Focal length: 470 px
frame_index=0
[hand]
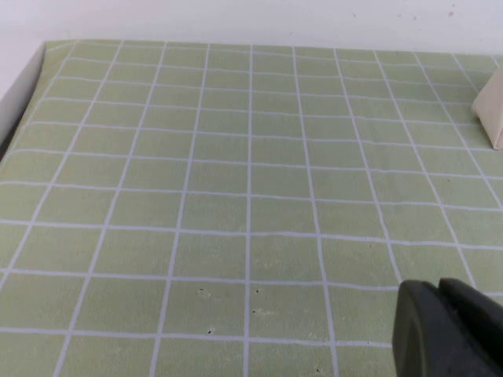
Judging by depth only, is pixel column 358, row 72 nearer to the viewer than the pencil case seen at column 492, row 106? no
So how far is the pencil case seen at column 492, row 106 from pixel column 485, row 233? approximately 5.6 inches
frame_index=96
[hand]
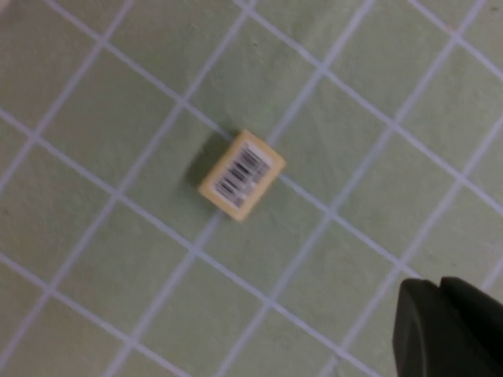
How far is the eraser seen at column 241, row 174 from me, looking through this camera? approximately 8.6 inches
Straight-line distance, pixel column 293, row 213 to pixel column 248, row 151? approximately 1.4 inches
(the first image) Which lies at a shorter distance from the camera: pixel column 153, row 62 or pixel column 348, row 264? pixel column 348, row 264
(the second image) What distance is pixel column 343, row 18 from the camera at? approximately 8.8 inches
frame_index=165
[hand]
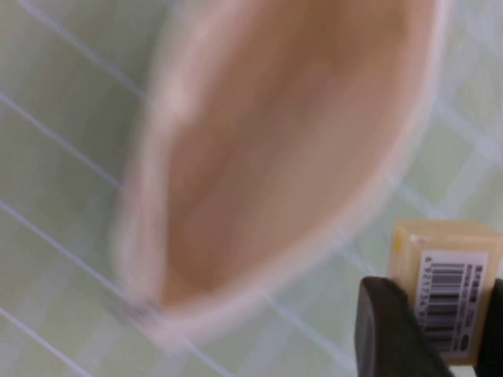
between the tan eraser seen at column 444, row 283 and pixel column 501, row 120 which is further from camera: pixel column 501, row 120
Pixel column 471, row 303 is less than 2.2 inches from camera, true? no
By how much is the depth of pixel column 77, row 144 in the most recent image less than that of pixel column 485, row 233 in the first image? 2.5 inches
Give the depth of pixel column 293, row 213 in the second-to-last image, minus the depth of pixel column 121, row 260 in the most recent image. -2.3 inches
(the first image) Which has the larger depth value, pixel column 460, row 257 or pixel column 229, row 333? pixel column 460, row 257
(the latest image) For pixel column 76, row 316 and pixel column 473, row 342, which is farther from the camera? pixel column 76, row 316
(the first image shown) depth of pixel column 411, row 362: approximately 3.9 inches
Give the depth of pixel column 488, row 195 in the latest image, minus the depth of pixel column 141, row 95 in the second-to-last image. 3.0 inches
